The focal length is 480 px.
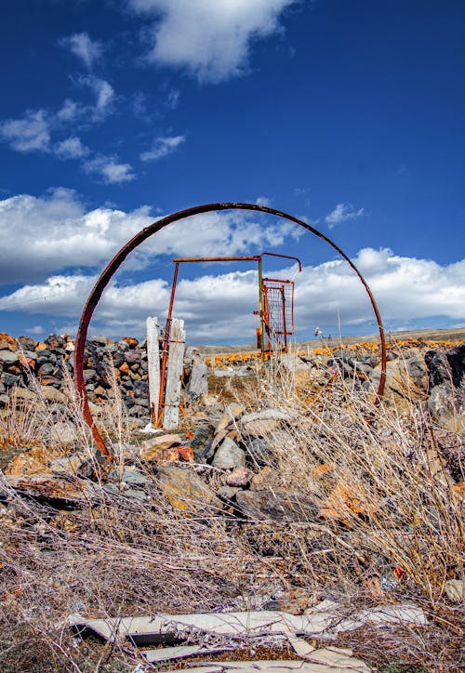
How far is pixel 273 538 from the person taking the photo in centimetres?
320

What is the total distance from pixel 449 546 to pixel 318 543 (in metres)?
0.87

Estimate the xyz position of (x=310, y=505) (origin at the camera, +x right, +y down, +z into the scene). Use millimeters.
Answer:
(571, 1242, 3496)

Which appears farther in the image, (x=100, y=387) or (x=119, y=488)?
(x=100, y=387)

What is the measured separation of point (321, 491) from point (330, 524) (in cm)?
23

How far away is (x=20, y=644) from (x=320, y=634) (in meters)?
1.47

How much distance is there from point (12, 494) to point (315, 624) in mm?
2423

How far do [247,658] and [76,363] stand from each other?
165 inches

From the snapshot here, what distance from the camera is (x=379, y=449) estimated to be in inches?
106

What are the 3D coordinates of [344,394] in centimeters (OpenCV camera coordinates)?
(77, 40, 325)

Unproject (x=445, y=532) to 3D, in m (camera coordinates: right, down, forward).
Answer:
(1.16, 1.06, 2.58)

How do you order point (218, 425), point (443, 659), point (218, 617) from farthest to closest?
point (218, 425) → point (218, 617) → point (443, 659)

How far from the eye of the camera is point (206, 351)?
4797 cm

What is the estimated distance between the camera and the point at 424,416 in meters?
2.97

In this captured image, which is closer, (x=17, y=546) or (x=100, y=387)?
(x=17, y=546)

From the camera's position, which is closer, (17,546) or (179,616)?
(179,616)

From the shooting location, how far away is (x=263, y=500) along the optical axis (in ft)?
12.1

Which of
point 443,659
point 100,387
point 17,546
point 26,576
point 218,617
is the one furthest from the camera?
point 100,387

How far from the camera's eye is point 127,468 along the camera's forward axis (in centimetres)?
434

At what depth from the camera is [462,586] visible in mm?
2324

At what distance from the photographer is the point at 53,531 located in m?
3.23

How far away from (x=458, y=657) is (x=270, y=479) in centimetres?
214

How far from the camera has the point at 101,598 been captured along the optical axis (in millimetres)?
2721
